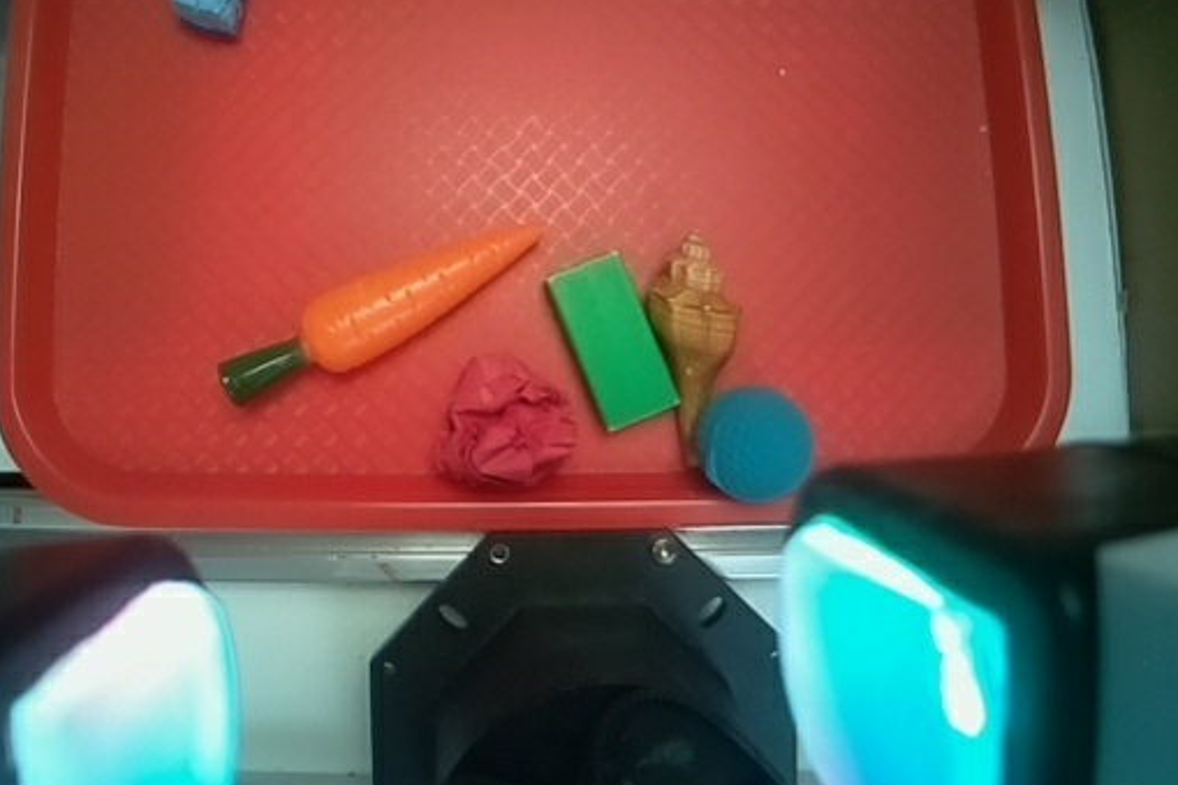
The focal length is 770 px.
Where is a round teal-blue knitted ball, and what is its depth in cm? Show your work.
Position in the image: (757, 443)
Edge pixels: (697, 445), (815, 445)
Size in the image = 815 - 697 = 118 px
Actual size ~ 4.4 cm
Depth = focal length * actual size / size in the image = 770 * 4.4 / 118 = 28.7 cm
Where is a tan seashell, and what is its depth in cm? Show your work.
Position in the image: (690, 327)
Edge pixels: (668, 356), (735, 338)
Size in the image = sqrt((735 - 668)**2 + (356 - 338)**2) = 69 px
Actual size ~ 2.5 cm
Depth = focal length * actual size / size in the image = 770 * 2.5 / 69 = 27.9 cm
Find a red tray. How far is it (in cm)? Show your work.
Position in the image: (507, 49)
Edge pixels: (3, 150), (1049, 150)
Size in the image = 1049 - 3 = 1046 px
Actual size ~ 41.1 cm
Depth = focal length * actual size / size in the image = 770 * 41.1 / 1046 = 30.3 cm
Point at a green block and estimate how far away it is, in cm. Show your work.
Position in the image: (614, 339)
Edge pixels: (581, 265), (644, 419)
Size in the image = sqrt((644 - 581)**2 + (419 - 265)**2) = 166 px
Actual size ~ 6.2 cm
Depth = focal length * actual size / size in the image = 770 * 6.2 / 166 = 28.8 cm
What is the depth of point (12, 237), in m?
0.278
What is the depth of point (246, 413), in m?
0.288
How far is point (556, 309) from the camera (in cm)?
29.2
